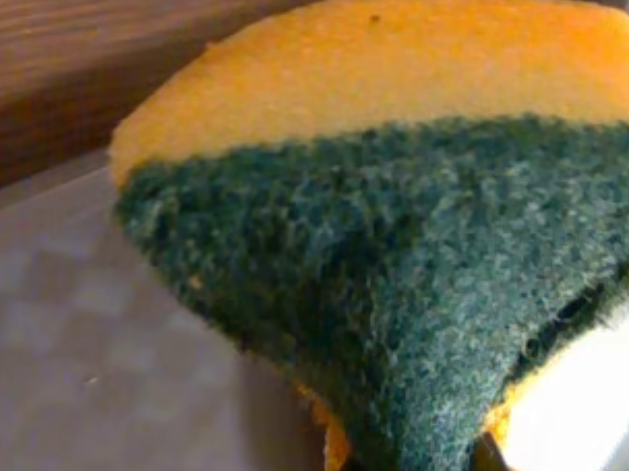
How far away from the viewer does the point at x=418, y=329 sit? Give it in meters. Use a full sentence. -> In this image, the depth of the point at x=418, y=329 is roughly 0.066 m.
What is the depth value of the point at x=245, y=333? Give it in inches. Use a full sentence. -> In this image, the depth of the point at x=245, y=333 is roughly 2.8 in.
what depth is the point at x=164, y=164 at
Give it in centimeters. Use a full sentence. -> The point at x=164, y=164 appears at a camera distance of 6.7 cm.
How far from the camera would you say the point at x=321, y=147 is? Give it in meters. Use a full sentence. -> The camera is separated from the point at x=321, y=147 by 0.064 m.
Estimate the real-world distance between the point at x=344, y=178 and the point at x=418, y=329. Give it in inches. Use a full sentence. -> Measured in 3D, the distance from the point at x=344, y=178 to the point at x=418, y=329 is 0.7 in.
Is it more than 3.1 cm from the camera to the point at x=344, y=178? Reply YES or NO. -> YES
